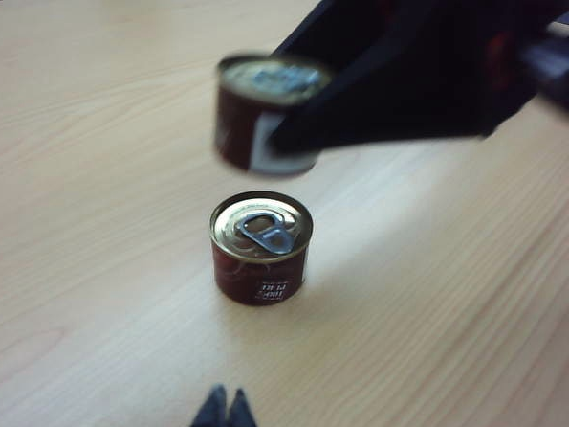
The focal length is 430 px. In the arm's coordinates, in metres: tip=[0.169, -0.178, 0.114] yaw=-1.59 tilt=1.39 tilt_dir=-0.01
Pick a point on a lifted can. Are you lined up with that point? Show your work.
Lifted can: pixel (267, 113)
Going straight down, the gripper lands: below the image
Offset right in the image ≈ 0.006 m
Offset up in the image ≈ 0.119 m
Image right, in the arm's axes = (cos(yaw), sin(yaw)) = (cos(-1.59), sin(-1.59)) = (-0.019, -1.000)
Image up, in the arm's axes = (-sin(yaw), cos(yaw)) = (1.000, -0.019)
Move = offset right × image right + offset up × image up = 0.006 × (-0.019, -1.000) + 0.119 × (1.000, -0.019) = (0.119, -0.008) m
Target = tip + move = (0.169, -0.178) + (0.119, -0.008) = (0.288, -0.186) m
Distance to move = √(0.119² + (-0.008)²) = 0.119 m
Lined up (within 0.02 m)? 0.119 ≥ 0.02, so no
